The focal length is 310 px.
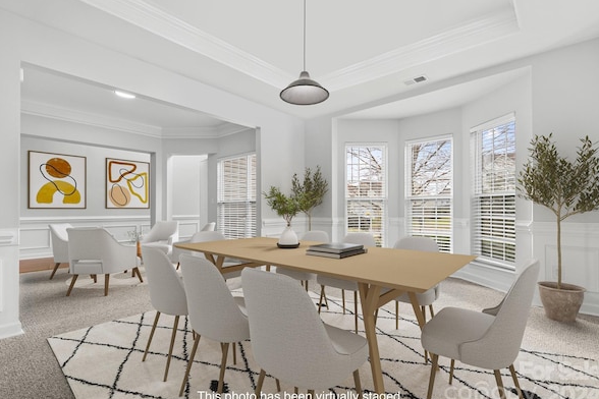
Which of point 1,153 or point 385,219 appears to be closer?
point 1,153

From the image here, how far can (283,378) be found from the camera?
1.25 metres

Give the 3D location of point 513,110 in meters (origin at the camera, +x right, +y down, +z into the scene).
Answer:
(2.69, -1.12, 3.91)

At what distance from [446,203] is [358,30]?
10.3 ft

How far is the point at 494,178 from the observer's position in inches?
169

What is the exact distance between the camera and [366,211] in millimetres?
5658

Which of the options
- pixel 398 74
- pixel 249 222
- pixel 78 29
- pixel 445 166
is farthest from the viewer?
pixel 249 222

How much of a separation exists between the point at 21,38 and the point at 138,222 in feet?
17.1

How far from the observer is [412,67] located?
3738 millimetres

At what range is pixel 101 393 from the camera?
180 cm

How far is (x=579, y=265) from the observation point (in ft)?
10.3

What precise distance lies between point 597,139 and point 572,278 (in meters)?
1.41

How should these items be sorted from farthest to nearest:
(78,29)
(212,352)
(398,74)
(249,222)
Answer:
(249,222) > (398,74) > (78,29) > (212,352)

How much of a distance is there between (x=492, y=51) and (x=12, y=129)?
15.5 feet

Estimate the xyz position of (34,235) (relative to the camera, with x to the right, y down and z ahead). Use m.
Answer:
(-5.18, 0.71, 6.01)

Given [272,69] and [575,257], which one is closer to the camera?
[575,257]

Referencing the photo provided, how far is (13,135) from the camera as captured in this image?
8.84ft

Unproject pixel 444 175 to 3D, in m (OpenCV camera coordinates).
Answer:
(2.40, -0.39, 5.12)

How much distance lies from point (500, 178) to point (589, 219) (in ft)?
3.92

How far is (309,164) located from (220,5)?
10.5 feet

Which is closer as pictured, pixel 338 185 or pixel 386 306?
pixel 386 306

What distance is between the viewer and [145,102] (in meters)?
5.34

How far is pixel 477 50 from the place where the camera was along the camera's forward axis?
10.9 ft
